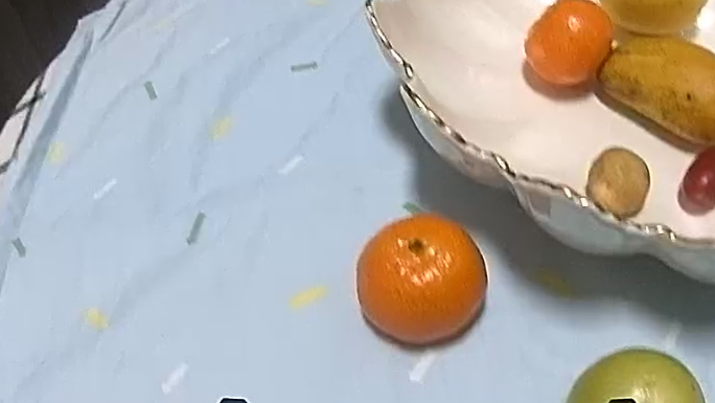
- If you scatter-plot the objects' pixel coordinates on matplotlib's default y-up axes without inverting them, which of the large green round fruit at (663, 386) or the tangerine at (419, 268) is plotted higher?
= the large green round fruit
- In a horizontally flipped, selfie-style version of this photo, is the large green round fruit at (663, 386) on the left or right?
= left
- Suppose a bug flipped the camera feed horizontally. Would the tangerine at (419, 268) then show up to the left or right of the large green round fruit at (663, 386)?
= right
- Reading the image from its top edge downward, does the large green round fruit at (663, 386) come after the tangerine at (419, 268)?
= yes
